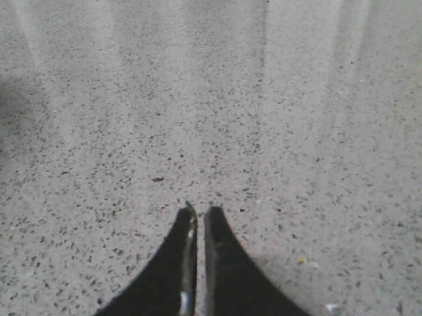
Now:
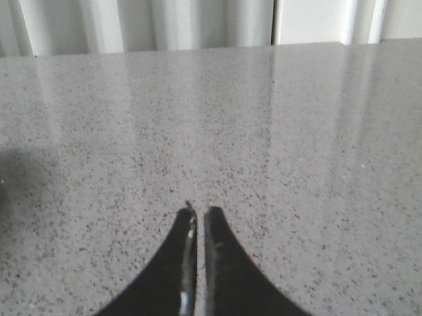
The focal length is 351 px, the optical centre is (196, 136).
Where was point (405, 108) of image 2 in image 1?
[408, 22]
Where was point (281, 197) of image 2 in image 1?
[274, 115]
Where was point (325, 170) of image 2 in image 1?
[321, 87]
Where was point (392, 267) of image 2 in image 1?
[389, 176]
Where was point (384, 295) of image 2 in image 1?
[381, 203]
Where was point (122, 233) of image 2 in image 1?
[107, 156]
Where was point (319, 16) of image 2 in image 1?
out of view
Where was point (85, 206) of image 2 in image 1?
[67, 132]
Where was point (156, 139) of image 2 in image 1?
[141, 64]
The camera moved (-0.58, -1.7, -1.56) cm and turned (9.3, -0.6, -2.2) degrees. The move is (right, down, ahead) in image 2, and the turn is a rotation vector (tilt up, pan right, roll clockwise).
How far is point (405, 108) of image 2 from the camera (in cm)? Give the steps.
In image 1: (408, 22)
Lens distortion: small
Without the rotation = (408, 22) rotated by (-9.3, 0.6, 2.2) degrees = (408, 90)
Disparity in y = 90 - 108 = -18 px
Pixels from centre = 90 - 136 = -46 px
Depth = (focal length * move down - pixels from centre * move ahead) / disparity = (351 * (-1.7) - (-46) * (-1.56)) / (-18) = (-596.7 - 71.76) / (-18) = -668.46 / (-18) = 37.1 cm
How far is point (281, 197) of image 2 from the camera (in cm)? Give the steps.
In image 1: (274, 115)
Lens distortion: small
Without the rotation = (274, 115) rotated by (-9.3, 0.6, 2.2) degrees = (278, 175)
Disparity in y = 175 - 197 = -22 px
Pixels from centre = 175 - 136 = 39 px
Depth = (focal length * move down - pixels from centre * move ahead) / disparity = (351 * (-1.7) - 39 * (-1.56)) / (-22) = (-596.7 - (-60.84)) / (-22) = -535.86 / (-22) = 24.4 cm
